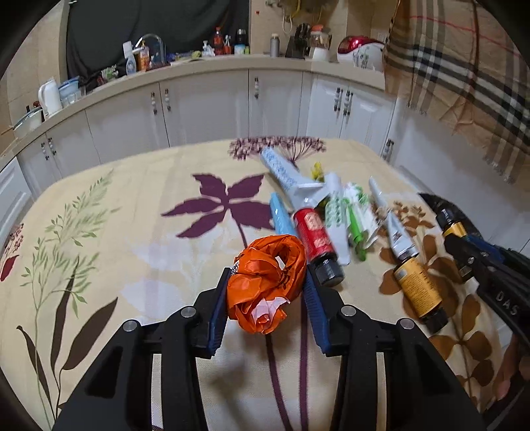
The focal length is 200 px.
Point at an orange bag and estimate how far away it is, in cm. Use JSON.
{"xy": [258, 287], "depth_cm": 9.5}
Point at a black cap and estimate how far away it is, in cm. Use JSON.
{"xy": [328, 271], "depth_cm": 14.0}
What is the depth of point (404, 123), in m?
0.489
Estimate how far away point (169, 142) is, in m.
0.910
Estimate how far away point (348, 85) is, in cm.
66.1
